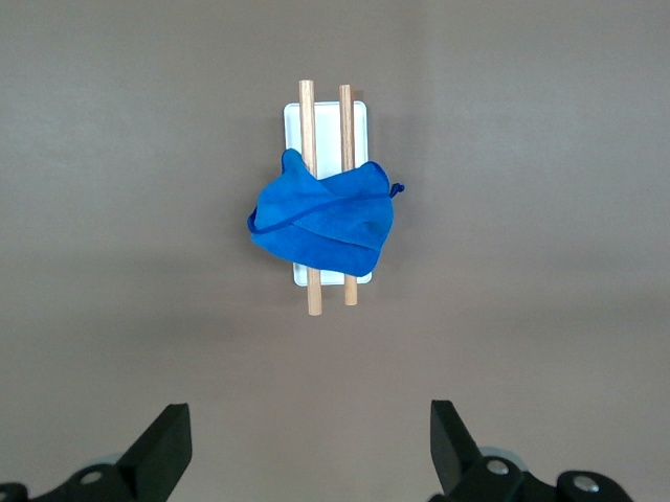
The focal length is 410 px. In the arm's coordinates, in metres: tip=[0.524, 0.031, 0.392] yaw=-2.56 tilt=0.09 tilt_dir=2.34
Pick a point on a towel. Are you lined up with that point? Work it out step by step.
Towel: at (329, 224)
Going straight down, the gripper lands at: (323, 269)
Offset right in the image ≈ 0.006 m
Offset up in the image ≈ 0.050 m
Image right, in the arm's axes = (cos(yaw), sin(yaw)) = (cos(-2.56), sin(-2.56)) = (-0.836, -0.549)
Image up, in the arm's axes = (-sin(yaw), cos(yaw)) = (0.549, -0.836)
Move = offset right × image right + offset up × image up = 0.006 × (-0.836, -0.549) + 0.050 × (0.549, -0.836) = (0.022, -0.045) m
Target = tip + move = (0.524, 0.031) + (0.022, -0.045) = (0.546, -0.014) m
Distance to move = √(0.022² + (-0.045)²) = 0.050 m
Lined up (within 0.02 m)? 0.050 ≥ 0.02, so no
